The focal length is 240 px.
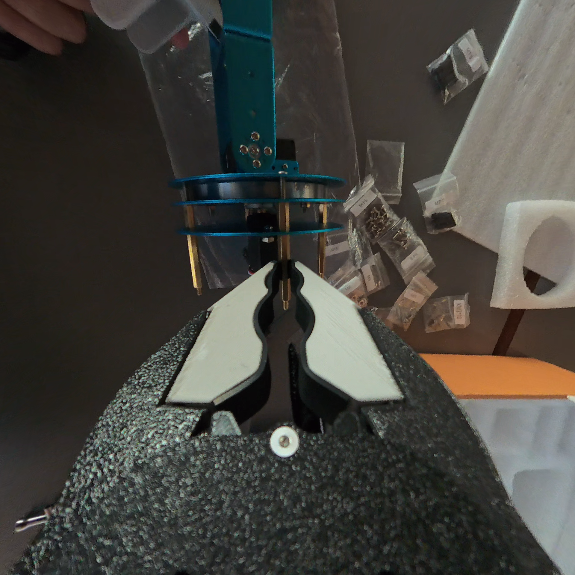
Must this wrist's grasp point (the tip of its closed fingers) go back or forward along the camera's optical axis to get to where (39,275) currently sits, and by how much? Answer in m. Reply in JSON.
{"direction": "forward", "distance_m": 0.064}

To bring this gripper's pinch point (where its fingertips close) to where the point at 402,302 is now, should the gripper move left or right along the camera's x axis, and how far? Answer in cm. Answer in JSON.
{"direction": "right", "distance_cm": 12.9}

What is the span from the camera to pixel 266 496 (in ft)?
0.14

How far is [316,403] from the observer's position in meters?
0.07

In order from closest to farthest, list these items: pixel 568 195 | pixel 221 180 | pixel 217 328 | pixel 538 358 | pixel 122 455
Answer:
pixel 122 455, pixel 217 328, pixel 221 180, pixel 568 195, pixel 538 358

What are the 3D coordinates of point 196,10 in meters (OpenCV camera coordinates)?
(-0.055, -0.167, 0.146)

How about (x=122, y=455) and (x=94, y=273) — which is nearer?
(x=122, y=455)

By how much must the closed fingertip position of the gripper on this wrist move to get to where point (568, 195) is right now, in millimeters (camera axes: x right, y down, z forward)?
(327, -92, 127)

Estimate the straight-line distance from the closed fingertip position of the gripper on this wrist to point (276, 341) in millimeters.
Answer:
130

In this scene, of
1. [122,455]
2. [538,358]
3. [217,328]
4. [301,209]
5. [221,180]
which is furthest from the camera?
[538,358]

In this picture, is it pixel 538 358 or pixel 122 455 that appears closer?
pixel 122 455

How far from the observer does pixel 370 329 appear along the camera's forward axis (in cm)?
8.5

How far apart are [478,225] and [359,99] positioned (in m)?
0.19

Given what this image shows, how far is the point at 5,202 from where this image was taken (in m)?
0.20

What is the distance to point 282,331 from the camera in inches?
10.18

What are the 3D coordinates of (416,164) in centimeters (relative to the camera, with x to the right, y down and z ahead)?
(13.4, -12.8, 25.2)

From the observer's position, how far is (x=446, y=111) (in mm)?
247

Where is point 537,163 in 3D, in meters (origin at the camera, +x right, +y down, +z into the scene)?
(0.277, -0.137, 0.267)

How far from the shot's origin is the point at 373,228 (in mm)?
254

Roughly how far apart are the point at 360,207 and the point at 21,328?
1.120 feet

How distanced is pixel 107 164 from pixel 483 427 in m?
0.42

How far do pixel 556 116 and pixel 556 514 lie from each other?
0.43 metres

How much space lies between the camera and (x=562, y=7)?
243 millimetres

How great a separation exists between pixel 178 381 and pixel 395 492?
57 mm

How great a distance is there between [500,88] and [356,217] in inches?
7.80

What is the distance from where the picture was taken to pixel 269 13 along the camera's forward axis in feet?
0.44

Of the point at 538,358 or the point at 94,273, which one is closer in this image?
the point at 94,273
